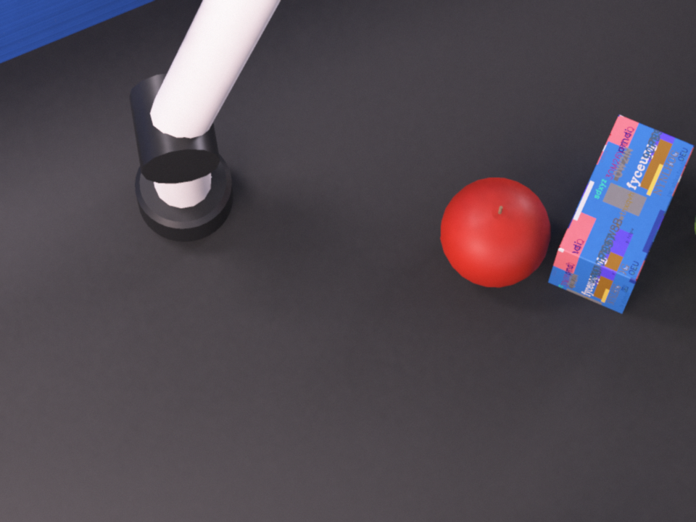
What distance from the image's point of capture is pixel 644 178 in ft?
4.796

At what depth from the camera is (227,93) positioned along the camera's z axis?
1.335 m

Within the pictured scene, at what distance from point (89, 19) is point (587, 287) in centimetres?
46.0

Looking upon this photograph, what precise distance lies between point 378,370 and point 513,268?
5.14 inches

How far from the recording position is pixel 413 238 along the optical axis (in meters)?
1.519

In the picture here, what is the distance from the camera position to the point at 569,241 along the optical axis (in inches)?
56.77

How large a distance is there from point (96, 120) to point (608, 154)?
410 mm

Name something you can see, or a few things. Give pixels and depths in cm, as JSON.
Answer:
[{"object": "box", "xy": [620, 214], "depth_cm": 145.1}]

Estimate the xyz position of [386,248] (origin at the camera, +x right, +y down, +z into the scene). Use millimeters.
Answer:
(30, -10, 1516)

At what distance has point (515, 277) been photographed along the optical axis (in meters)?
1.460

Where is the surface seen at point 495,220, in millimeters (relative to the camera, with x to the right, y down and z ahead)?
(110, -31, 1442)

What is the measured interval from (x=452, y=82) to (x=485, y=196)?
15.4 cm

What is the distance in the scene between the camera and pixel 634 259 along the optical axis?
1.437 meters

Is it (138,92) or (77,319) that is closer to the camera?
(138,92)

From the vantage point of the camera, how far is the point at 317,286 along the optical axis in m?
1.503

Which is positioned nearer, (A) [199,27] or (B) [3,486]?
(A) [199,27]

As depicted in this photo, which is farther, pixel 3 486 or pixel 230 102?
pixel 230 102

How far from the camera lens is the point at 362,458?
4.767 feet
